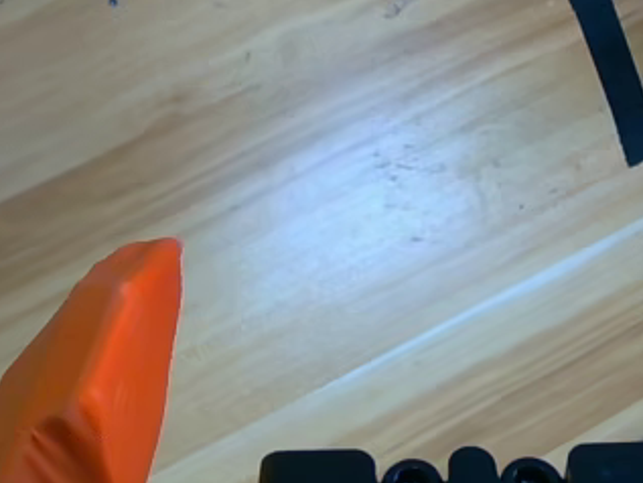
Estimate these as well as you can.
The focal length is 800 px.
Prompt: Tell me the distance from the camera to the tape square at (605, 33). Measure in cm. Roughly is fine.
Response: Approx. 37 centimetres

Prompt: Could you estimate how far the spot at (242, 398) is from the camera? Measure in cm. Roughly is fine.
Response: Approx. 37 centimetres

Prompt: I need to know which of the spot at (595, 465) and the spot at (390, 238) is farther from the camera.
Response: The spot at (390, 238)

